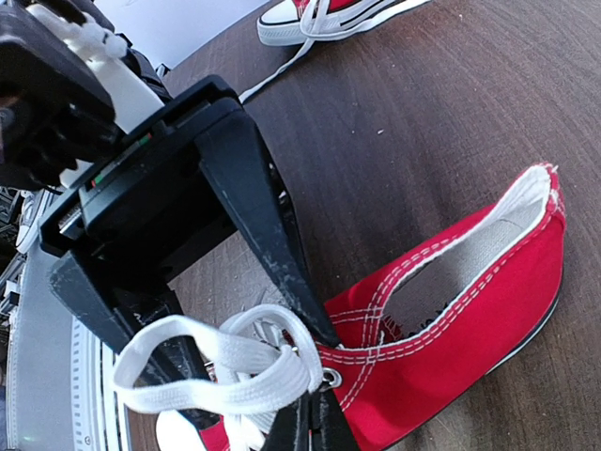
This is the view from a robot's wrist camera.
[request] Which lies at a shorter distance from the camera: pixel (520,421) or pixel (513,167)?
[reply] pixel (520,421)
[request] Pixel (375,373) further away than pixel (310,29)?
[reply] no
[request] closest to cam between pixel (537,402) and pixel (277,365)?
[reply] pixel (277,365)
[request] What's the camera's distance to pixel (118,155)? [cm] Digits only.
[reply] 10.3
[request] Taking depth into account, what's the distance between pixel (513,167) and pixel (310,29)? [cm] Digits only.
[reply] 22.1
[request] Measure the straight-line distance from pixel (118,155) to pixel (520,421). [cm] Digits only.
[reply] 21.1
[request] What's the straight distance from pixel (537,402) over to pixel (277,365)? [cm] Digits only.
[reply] 13.4
